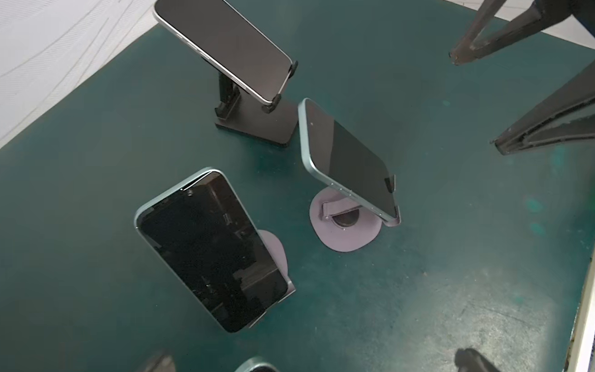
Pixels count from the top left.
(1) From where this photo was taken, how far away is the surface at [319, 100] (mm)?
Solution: Estimated at 454 mm.
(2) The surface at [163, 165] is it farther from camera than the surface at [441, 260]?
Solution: Yep
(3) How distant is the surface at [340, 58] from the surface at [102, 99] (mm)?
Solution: ~375 mm
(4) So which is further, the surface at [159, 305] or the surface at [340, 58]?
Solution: The surface at [340, 58], it's more distant.
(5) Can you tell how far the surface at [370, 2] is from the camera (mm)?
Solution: Roughly 550 mm.
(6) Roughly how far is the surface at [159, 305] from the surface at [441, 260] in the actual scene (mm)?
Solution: That's roughly 316 mm.
